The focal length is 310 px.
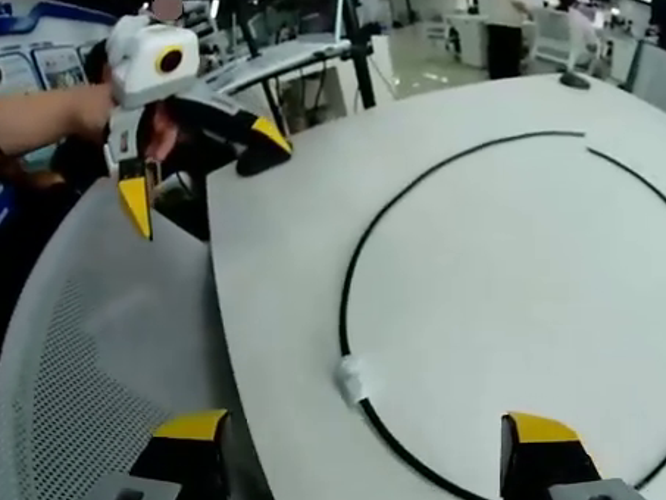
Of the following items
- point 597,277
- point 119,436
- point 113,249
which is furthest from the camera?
point 113,249

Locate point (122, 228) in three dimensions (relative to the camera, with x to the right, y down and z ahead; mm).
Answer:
(-218, -25, 269)

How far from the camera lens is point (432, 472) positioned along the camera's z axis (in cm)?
14.5

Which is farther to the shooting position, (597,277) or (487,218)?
(487,218)

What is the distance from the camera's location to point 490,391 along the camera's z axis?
0.573ft

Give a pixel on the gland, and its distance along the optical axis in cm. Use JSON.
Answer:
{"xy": [350, 378], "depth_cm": 20.7}

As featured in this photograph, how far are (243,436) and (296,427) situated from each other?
5.2 cm

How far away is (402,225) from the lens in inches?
12.34

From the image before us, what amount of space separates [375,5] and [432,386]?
610.1 centimetres

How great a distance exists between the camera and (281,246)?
1.096 ft

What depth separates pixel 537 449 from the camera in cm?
6.2

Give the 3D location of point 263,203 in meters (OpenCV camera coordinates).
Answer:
(-0.093, -0.062, 0.408)

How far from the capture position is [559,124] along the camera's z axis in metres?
0.420

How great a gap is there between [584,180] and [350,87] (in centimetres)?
173.2

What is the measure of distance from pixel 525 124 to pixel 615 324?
0.397 m

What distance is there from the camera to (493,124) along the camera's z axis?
1.467ft

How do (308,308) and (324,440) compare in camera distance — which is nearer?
(324,440)

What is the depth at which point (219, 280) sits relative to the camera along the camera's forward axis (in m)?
0.321
